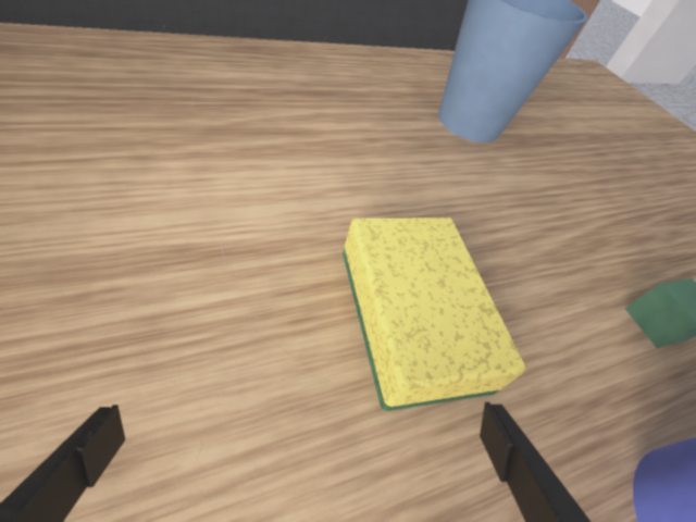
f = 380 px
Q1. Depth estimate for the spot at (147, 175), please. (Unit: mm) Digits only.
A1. 237

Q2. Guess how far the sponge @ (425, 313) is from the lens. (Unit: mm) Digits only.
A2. 175

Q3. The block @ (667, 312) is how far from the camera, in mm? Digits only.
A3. 223

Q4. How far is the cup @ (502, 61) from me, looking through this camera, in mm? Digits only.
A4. 283

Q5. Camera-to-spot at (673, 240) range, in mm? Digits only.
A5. 306

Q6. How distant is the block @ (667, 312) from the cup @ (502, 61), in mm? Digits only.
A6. 201

